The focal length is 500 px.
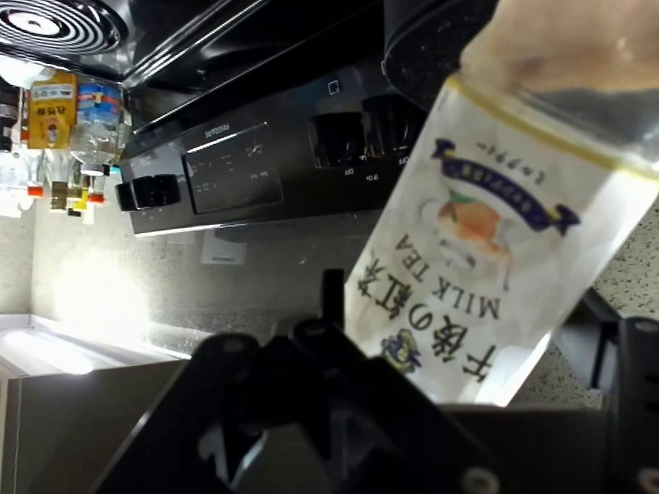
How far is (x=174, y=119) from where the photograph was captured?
2.688 ft

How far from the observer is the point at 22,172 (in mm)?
1118

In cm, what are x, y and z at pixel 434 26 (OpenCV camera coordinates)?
(5.2, -10.9, 24.7)

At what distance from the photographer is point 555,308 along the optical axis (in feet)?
0.413

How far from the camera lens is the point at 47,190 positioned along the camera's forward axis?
1077 millimetres

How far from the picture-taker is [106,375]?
95.3 cm

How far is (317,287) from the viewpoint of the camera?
29.01 inches

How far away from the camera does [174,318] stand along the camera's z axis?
1.113m

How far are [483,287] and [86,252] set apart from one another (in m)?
1.638

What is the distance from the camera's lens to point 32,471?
876mm

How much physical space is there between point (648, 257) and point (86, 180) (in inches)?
39.82

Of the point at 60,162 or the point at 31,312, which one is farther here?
the point at 31,312

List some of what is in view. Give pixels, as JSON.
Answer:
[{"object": "milk-tea bottle", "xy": [506, 226]}]

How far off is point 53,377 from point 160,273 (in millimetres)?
344

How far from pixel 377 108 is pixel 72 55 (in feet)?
2.033

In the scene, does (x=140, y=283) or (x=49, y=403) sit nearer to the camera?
(x=49, y=403)

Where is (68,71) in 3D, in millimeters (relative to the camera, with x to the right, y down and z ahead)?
(-443, -301, 887)

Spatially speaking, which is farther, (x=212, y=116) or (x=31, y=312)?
(x=31, y=312)
